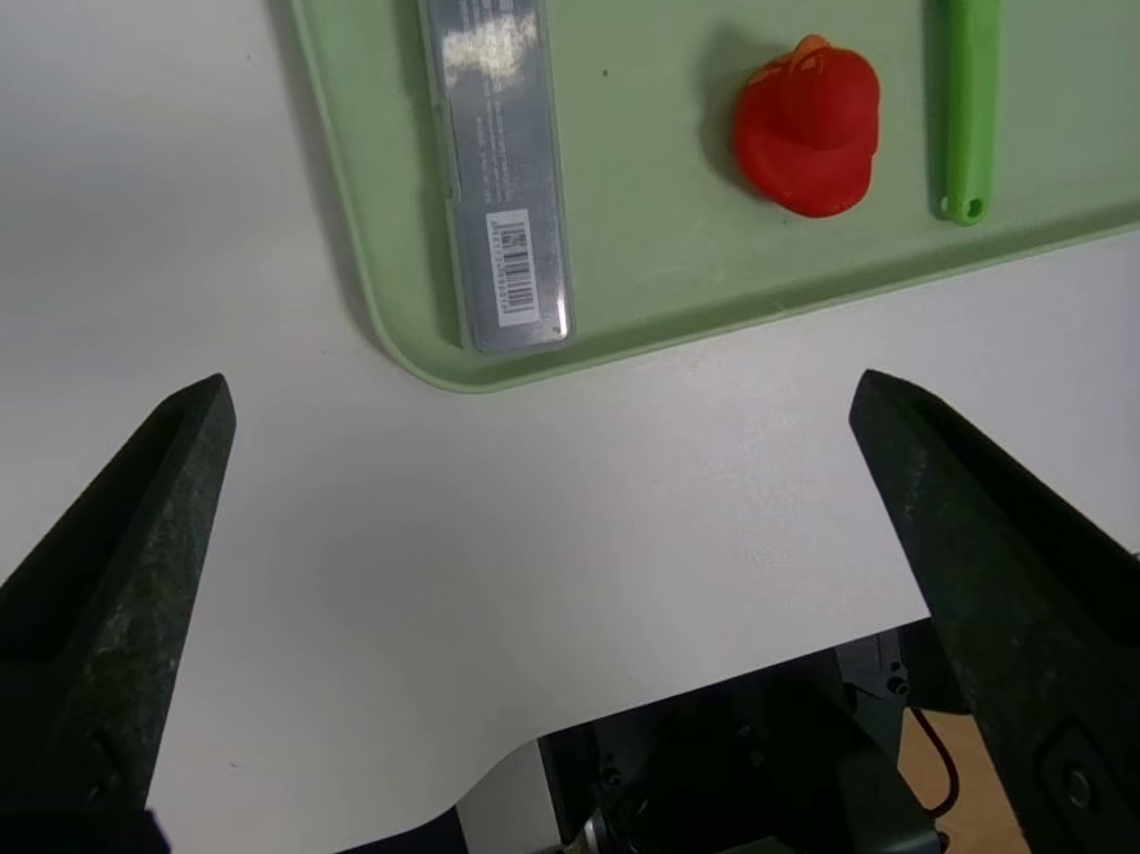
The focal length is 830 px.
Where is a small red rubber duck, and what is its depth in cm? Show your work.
Pixel: (806, 108)
Opposite edges: (791, 209), (822, 39)
Size in pixels = √((822 - 791)² + (209 - 39)²) = 173 px
Real size ≈ 4.9 cm
Depth = focal length × real size / size in pixels = 830 × 4.9 / 173 = 23.5 cm
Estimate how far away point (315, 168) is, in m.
0.249
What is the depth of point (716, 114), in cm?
26.4
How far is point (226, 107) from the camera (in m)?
0.240
